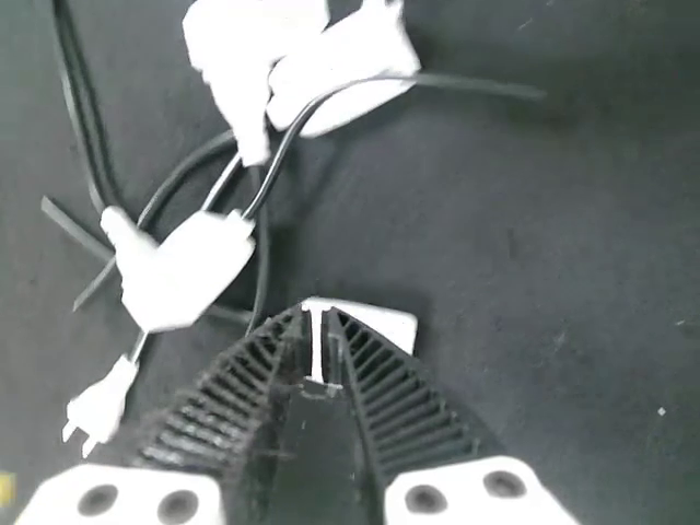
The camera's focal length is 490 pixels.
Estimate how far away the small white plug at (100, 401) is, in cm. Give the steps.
Physical size ≈ 2.3 cm
Edges: (87, 389), (120, 421)
Size in the image = √((120 − 87)² + (421 − 389)²) = 46 px
Distance = focal length × physical size / size in the image = 490 × 2.3 / 46 = 24.5 cm
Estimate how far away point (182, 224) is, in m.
0.222
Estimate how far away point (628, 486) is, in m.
0.200
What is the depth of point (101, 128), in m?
0.223
